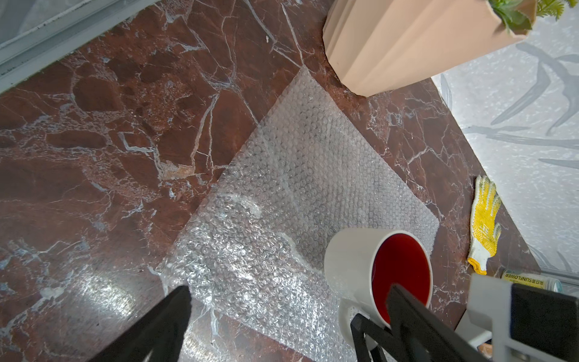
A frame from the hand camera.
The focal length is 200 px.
Is the white mug at (352, 248) on the gripper's line, within 4cm? True or false?

False.

Say the depth of the white mug at (352, 248). No need to be exact.

~21cm.

Tell me if the bubble wrap at (306, 182) is further right than the fingers. True or false?

True.

Distance from the jaw tips to the bubble wrap at (306, 182) along the approach axis? No need to be exact.

~20cm.

